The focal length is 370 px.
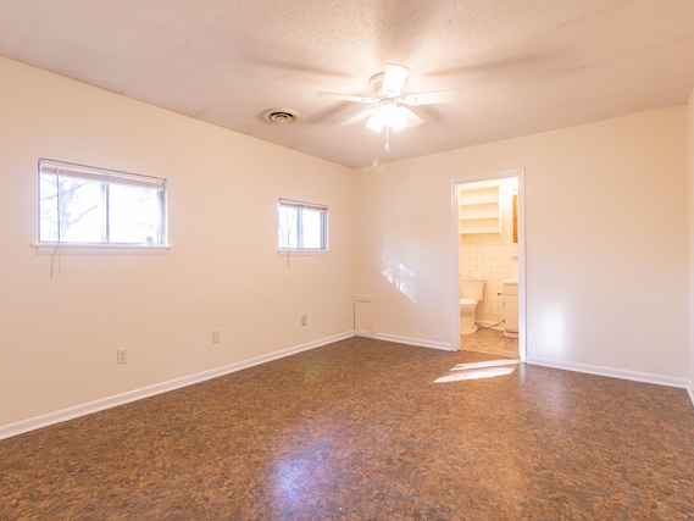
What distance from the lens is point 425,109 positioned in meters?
3.09

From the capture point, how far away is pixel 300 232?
4.46 m

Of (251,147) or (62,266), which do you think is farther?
(251,147)

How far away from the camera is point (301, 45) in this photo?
2179 millimetres

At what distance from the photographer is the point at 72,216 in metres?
2.60

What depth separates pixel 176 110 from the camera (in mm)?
3105

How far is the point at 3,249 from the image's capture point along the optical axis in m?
2.27

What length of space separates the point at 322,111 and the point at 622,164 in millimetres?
2710

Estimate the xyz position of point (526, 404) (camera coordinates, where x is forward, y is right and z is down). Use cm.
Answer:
(278, 134, 108)

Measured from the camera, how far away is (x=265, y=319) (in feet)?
12.9

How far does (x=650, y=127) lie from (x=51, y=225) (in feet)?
15.6

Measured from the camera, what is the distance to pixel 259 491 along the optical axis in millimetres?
1768

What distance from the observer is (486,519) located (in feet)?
5.18

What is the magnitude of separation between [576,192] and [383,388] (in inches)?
103

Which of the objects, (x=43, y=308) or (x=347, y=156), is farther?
(x=347, y=156)

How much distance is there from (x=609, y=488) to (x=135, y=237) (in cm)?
345

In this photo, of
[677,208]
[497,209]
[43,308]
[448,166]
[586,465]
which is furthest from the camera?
[497,209]

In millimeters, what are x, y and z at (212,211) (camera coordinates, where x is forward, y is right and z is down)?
(3448, -1269, -461)

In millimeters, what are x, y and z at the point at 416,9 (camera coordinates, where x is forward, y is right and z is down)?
(1868, 349, -1272)

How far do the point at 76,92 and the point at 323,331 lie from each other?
3.40 meters

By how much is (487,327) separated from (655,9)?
453 centimetres

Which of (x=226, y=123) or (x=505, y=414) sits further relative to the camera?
(x=226, y=123)

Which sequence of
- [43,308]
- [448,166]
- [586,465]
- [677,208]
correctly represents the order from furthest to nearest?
[448,166], [677,208], [43,308], [586,465]
